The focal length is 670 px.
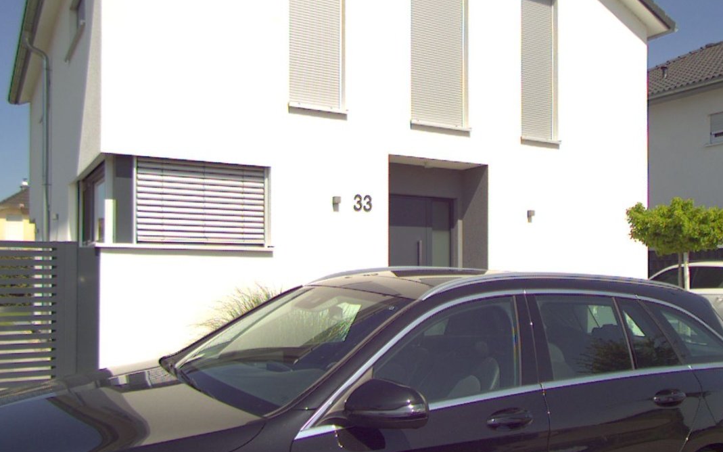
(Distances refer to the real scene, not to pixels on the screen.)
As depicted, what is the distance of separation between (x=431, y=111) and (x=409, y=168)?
0.86 metres

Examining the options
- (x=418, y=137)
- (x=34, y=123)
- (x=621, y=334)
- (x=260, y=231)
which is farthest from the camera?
(x=34, y=123)

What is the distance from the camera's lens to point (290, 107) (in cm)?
835

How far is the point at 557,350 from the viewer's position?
316 centimetres

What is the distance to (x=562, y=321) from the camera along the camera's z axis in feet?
15.1

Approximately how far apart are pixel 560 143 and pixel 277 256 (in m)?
5.20

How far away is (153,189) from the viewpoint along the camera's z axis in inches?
300

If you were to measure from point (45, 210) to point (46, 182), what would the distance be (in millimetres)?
491

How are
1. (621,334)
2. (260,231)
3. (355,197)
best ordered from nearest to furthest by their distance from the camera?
1. (621,334)
2. (260,231)
3. (355,197)

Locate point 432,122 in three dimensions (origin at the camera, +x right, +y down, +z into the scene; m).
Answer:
(0.99, -1.39, 9.45)

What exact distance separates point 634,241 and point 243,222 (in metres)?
7.08

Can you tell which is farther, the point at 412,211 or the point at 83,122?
the point at 412,211

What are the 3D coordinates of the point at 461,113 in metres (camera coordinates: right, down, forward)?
(1.46, -1.58, 9.83)

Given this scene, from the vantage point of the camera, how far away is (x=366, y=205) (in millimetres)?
8840

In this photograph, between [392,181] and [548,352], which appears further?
[392,181]

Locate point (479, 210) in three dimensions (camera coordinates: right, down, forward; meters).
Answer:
(1.76, -0.21, 9.91)

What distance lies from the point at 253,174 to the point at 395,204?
2501 millimetres

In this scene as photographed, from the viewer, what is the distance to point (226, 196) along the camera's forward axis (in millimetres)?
7992

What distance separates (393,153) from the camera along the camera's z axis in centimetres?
938

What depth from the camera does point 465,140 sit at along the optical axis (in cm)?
972

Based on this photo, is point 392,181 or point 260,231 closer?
point 260,231

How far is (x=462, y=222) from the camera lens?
33.8 ft

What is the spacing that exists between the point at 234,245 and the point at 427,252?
11.2 feet
